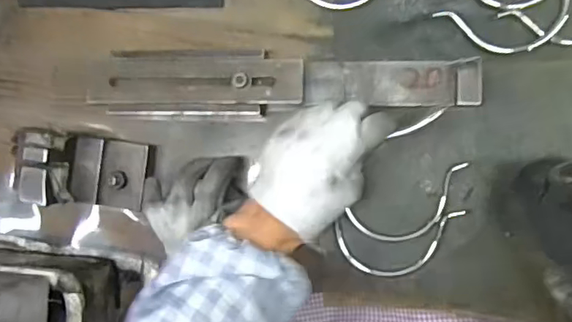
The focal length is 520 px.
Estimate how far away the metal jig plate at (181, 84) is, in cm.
47.7
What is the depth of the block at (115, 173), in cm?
48.2
